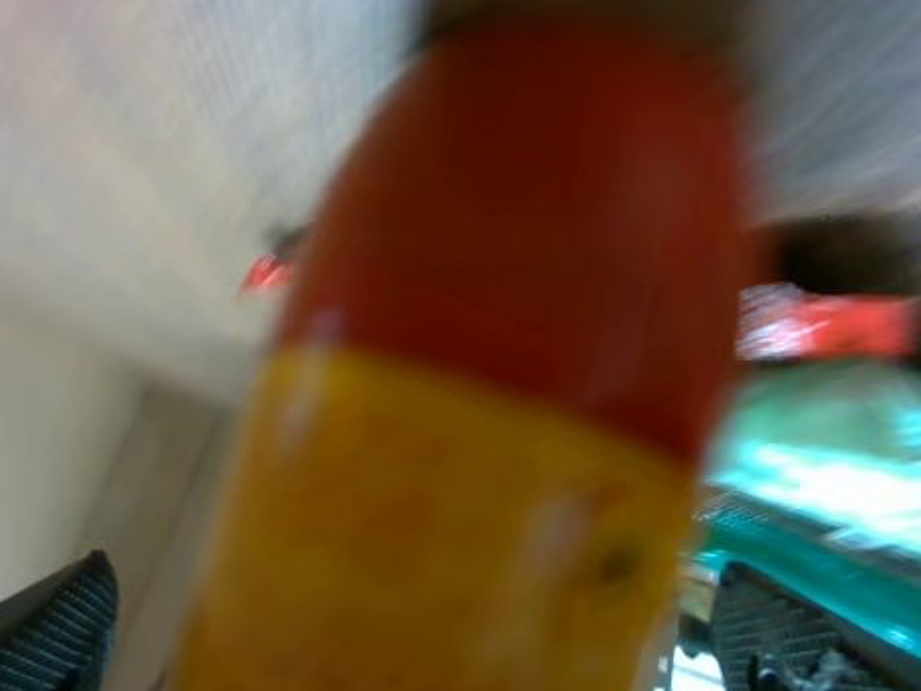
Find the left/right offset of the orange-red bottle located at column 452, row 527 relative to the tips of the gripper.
0.4 centimeters right

